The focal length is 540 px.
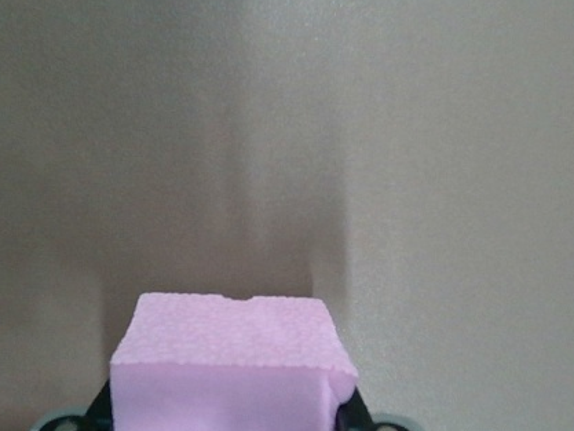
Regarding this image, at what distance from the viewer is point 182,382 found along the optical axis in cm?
12.4

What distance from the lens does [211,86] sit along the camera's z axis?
7.06 inches

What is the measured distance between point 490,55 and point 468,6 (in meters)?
0.019

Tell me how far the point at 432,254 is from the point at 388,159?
0.037 metres

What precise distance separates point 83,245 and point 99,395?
62 mm

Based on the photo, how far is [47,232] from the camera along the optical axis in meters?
0.177

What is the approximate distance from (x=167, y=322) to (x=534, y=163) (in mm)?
140

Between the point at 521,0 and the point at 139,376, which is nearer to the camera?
the point at 139,376

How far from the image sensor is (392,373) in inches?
7.62

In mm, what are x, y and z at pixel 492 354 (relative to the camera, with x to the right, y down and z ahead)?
(74, 50, 197)

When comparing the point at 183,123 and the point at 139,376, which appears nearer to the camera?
the point at 139,376

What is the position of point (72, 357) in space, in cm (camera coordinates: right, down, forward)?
(-7.3, 4.8, 18.0)

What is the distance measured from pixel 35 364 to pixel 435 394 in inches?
5.55

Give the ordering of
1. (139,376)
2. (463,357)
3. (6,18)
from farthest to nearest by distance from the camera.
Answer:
(463,357), (6,18), (139,376)

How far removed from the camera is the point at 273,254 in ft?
0.608

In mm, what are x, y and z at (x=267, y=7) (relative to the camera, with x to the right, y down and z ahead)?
(-7, -71, 180)

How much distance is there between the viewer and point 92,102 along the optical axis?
17.5 centimetres

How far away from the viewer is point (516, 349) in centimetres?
19.8

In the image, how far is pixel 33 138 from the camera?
0.571 ft

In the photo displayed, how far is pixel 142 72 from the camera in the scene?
0.580 ft

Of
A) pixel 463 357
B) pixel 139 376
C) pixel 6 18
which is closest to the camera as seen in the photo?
pixel 139 376

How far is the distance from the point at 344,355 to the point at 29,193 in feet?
0.381
